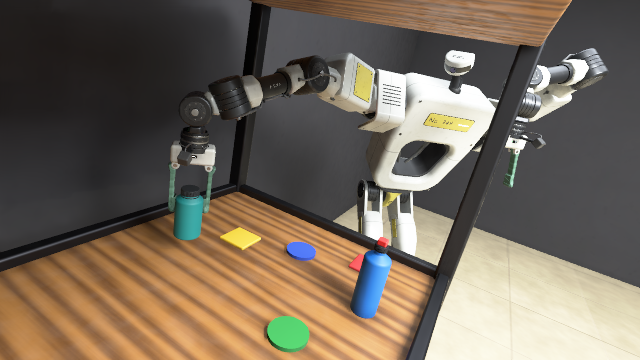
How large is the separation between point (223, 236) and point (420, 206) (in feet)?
11.541

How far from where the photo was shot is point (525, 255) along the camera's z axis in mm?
3497

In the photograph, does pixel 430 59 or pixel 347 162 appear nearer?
pixel 347 162

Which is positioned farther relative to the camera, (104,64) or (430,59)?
(430,59)

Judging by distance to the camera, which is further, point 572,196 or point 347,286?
point 572,196

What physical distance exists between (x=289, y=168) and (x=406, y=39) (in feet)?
7.034

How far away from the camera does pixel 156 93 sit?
119.0 cm

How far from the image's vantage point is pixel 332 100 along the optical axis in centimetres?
106.7

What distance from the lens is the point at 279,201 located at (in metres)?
1.293

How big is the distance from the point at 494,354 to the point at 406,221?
1.124m

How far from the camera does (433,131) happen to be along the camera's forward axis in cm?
133.8

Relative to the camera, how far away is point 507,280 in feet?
9.617

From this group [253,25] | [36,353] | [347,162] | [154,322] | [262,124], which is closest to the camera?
[36,353]

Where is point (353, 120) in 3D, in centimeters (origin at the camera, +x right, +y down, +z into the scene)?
(28.8, -51.1, 292.1)

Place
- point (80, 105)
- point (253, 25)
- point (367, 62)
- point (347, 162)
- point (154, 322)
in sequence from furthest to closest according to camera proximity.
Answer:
point (347, 162) > point (367, 62) > point (253, 25) > point (80, 105) > point (154, 322)

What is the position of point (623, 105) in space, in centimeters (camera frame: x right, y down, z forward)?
(278.0, -68.2, 311.7)

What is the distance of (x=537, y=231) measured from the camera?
11.963 ft

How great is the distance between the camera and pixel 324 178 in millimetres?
2781

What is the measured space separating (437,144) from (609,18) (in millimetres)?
2851

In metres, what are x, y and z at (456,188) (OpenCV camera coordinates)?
(1.582, 0.099, 3.944)

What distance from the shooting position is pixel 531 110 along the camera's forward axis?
0.994 m

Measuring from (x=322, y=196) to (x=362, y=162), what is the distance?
850mm

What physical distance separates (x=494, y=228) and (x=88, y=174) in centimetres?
390.6
